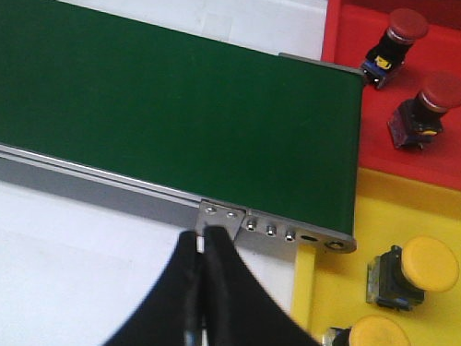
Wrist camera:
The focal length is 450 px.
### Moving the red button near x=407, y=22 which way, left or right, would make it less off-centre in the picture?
left

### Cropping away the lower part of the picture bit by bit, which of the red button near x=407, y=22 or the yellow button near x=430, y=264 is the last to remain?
the red button

